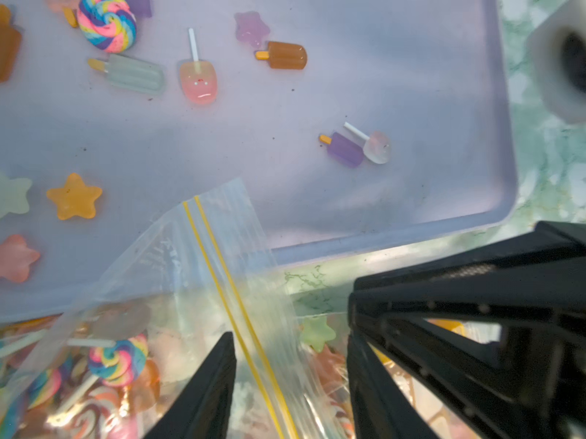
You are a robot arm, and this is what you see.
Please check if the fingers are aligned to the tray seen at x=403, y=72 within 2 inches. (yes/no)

no

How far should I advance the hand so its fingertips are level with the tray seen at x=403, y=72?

It's 6.2 inches.

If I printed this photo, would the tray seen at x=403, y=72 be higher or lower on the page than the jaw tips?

The tray seen at x=403, y=72 is higher in the photo.

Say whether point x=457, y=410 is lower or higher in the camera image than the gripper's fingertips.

In the camera image, point x=457, y=410 appears lower than the gripper's fingertips.

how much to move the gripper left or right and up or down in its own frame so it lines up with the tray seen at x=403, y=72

You'd move 3.6 inches right and 3.5 inches up.

